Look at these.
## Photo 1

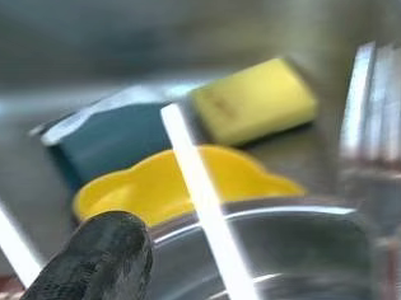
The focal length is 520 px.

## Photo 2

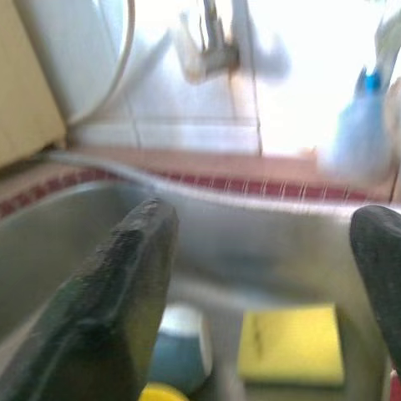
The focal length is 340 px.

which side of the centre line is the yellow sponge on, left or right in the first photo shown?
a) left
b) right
b) right
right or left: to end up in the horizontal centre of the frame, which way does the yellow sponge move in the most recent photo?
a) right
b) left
b) left
